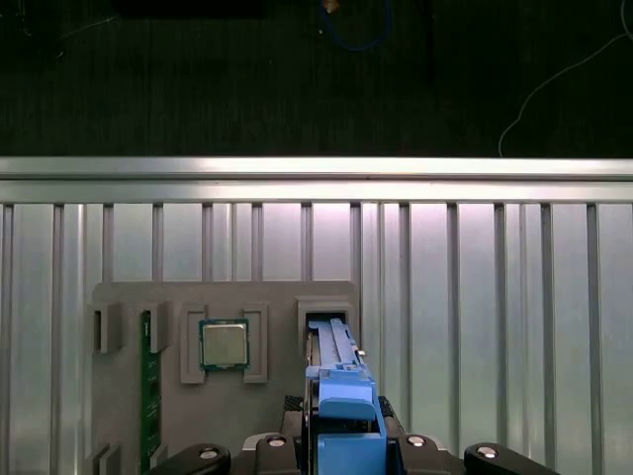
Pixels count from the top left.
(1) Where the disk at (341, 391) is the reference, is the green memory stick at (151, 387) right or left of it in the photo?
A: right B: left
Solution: B
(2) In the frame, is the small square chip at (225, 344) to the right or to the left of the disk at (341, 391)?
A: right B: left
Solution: B
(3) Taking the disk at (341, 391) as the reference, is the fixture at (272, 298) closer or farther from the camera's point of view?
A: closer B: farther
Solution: B
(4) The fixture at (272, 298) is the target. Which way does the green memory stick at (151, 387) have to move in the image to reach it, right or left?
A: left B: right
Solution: B
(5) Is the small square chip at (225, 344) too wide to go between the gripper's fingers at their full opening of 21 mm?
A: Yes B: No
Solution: A
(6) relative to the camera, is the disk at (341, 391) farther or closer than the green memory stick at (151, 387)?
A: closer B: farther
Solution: A
